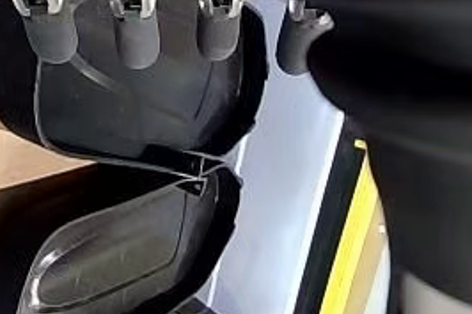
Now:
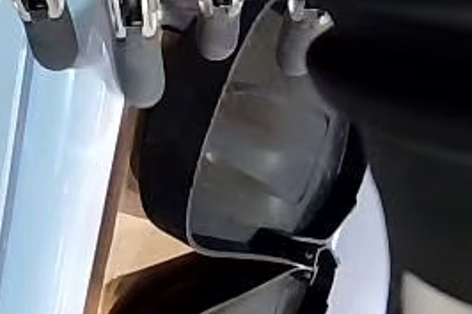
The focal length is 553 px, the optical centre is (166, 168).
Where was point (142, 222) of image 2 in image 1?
[4, 134]
